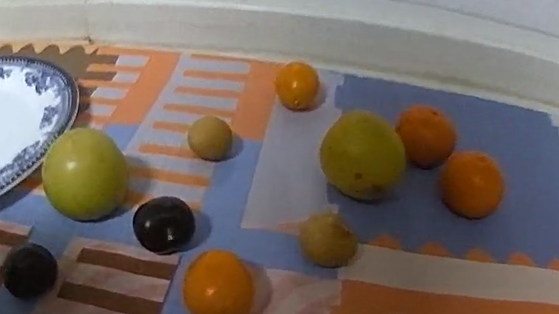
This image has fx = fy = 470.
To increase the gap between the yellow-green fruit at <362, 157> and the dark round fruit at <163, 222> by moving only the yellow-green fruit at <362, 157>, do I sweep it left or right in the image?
Right
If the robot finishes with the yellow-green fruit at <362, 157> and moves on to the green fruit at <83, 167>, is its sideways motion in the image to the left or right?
Left
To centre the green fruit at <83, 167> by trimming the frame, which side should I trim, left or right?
Right
